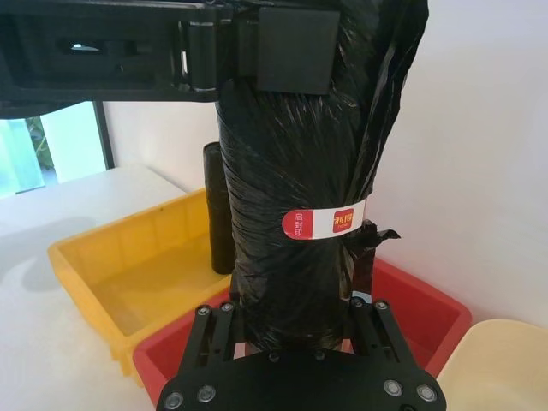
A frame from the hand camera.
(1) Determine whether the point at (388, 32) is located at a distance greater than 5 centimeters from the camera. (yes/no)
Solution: yes
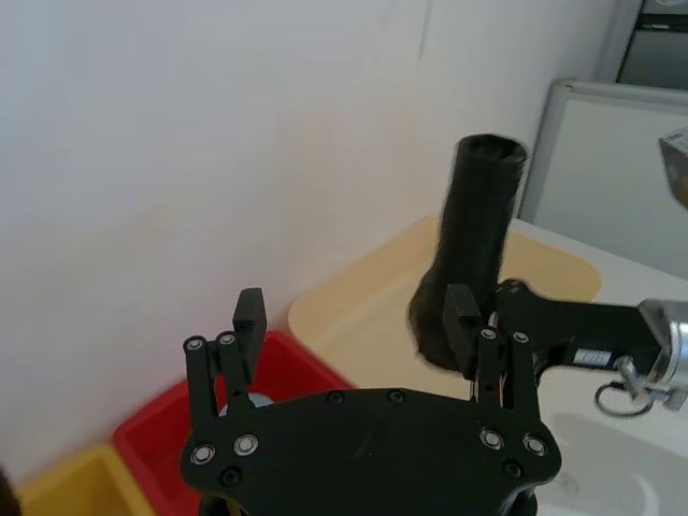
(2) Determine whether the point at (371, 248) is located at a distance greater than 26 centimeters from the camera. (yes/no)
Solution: yes
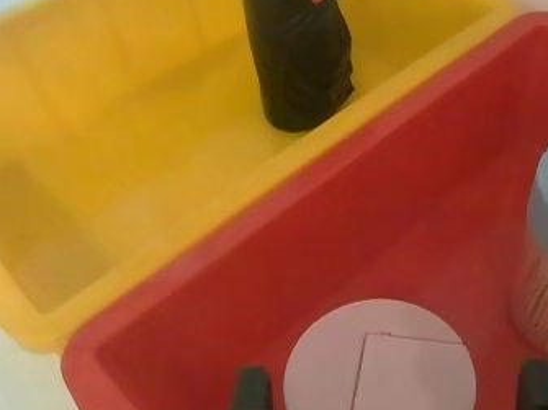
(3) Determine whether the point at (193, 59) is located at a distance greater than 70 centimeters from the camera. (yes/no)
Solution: no
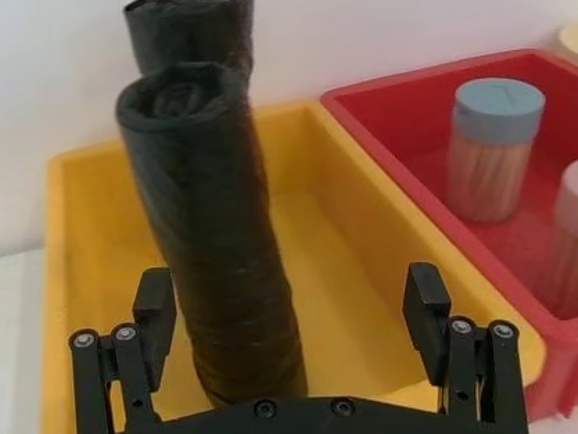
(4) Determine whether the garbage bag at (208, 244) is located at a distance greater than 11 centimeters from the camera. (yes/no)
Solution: yes
